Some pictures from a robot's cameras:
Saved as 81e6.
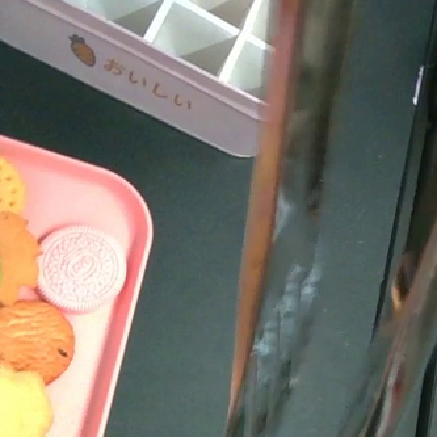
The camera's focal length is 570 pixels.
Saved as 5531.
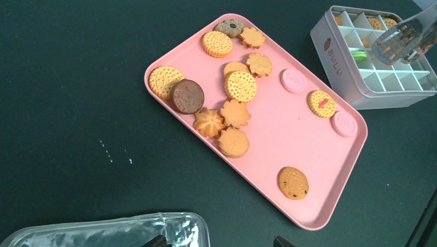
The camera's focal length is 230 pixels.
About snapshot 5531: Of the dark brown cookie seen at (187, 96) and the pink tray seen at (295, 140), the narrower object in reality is the dark brown cookie.
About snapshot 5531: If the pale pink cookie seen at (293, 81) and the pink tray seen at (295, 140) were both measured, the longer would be the pink tray.
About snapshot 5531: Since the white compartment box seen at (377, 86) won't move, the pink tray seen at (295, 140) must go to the right in the image to meet it.
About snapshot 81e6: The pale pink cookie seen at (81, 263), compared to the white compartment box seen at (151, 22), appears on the left side in the image.
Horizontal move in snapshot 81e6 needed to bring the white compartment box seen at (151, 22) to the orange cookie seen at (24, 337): left.
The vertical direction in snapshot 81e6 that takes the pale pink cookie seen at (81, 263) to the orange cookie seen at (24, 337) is down.
